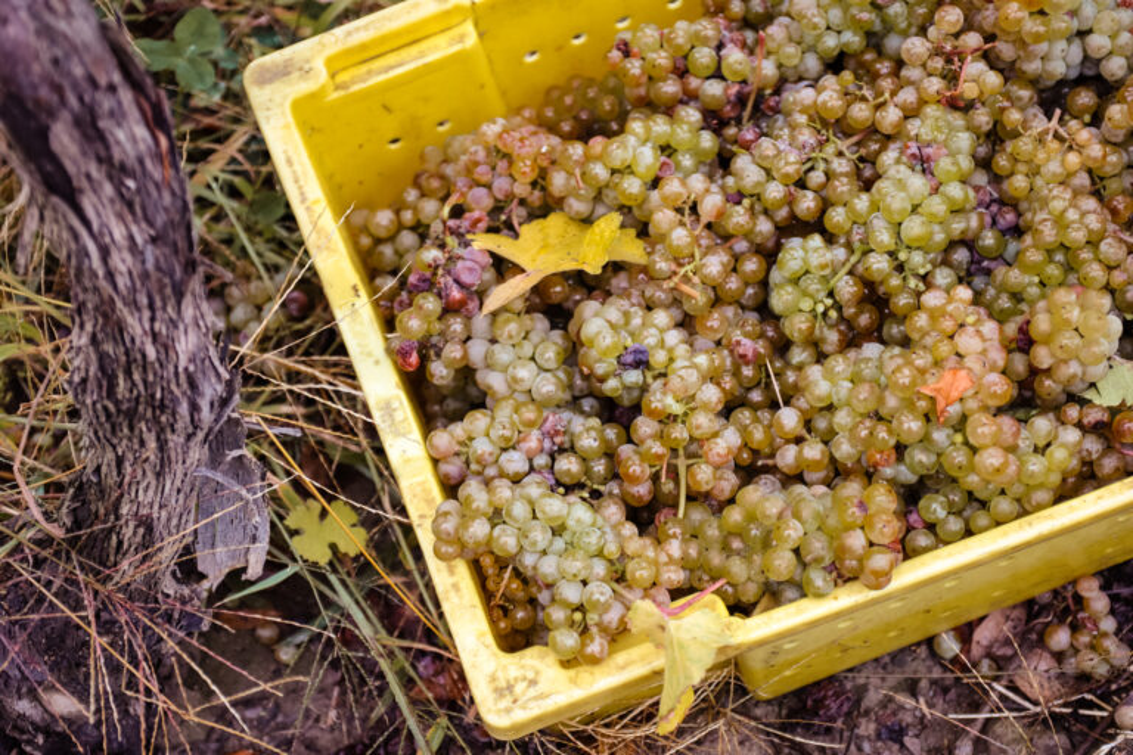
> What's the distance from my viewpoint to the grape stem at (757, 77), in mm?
720 mm.
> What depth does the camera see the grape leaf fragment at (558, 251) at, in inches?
27.8 in.
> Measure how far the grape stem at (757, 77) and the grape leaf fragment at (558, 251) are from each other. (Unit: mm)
134 mm.
